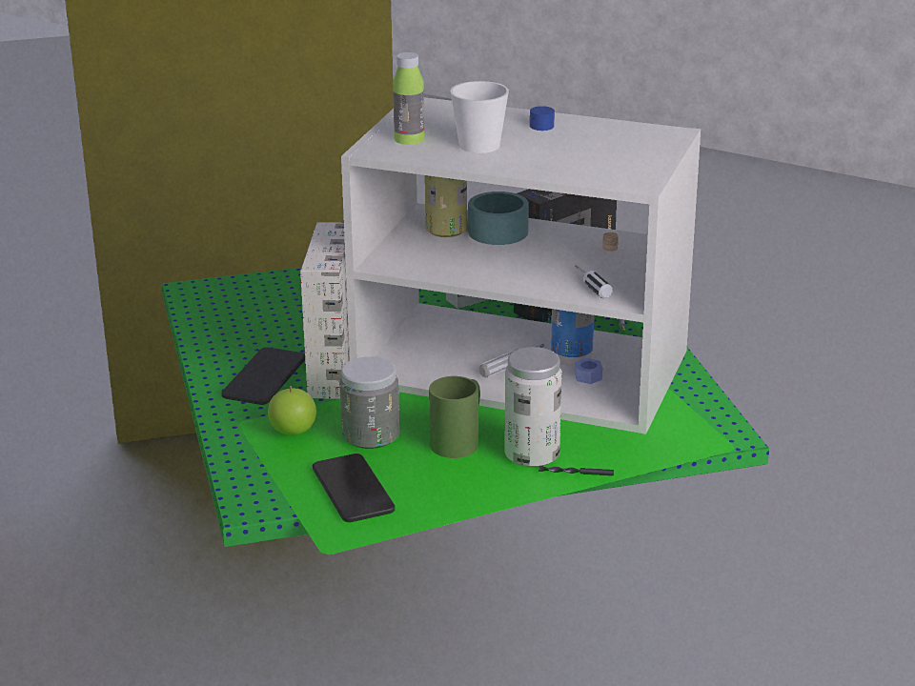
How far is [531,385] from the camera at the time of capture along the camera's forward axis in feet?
7.532

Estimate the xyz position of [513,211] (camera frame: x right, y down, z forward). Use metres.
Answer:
(0.083, -0.196, 2.548)

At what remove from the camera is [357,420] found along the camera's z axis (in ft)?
7.824

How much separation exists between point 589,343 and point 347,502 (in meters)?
0.513

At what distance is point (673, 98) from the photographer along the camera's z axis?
5492mm

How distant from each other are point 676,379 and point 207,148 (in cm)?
145.1

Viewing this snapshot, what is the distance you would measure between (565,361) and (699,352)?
1756mm

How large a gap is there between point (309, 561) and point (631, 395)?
3.941 feet

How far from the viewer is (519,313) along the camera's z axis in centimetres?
276.5

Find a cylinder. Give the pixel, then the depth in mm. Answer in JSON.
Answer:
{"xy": [541, 118], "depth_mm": 2475}

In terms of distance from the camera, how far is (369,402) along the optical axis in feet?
7.768

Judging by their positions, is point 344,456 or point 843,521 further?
point 843,521

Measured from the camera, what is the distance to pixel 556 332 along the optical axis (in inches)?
101.63

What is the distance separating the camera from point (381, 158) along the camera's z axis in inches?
94.26

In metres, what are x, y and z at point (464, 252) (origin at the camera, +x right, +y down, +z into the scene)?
(0.011, -0.135, 2.538)

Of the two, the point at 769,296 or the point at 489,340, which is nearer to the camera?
the point at 489,340

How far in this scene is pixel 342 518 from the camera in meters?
2.250
